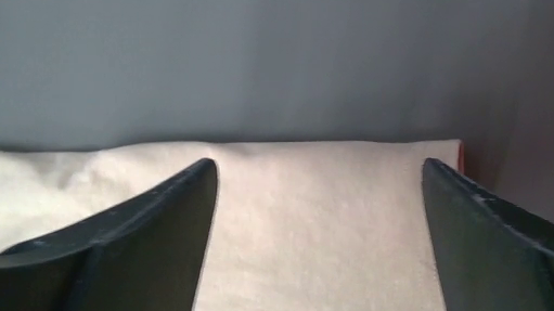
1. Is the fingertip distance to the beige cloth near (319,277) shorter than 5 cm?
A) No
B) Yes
A
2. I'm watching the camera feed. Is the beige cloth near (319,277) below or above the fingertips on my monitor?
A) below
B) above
A
